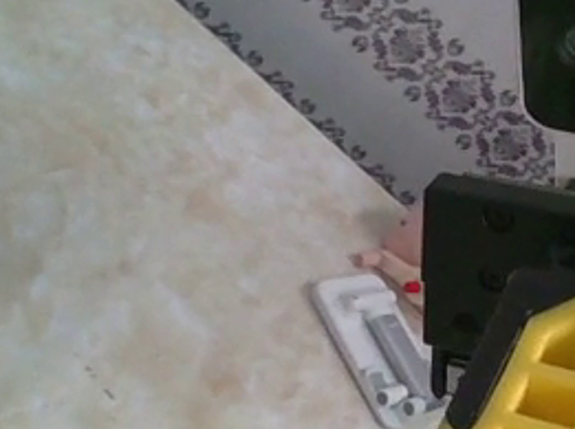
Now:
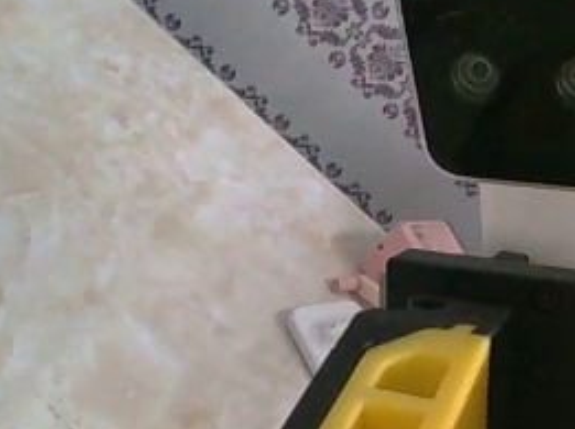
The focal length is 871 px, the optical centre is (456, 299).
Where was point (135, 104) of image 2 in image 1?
[166, 87]
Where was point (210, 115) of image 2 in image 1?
[237, 98]
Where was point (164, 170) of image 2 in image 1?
[193, 149]
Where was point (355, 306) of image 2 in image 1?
[379, 279]
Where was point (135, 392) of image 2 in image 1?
[167, 357]
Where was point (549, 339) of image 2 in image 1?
moved
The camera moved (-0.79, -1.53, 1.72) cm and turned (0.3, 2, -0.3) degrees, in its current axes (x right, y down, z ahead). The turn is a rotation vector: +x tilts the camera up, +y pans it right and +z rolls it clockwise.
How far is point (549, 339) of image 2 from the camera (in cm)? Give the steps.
Same point in image 1: it moved, so can't triangulate
Estimated depth ~ 16.3 cm
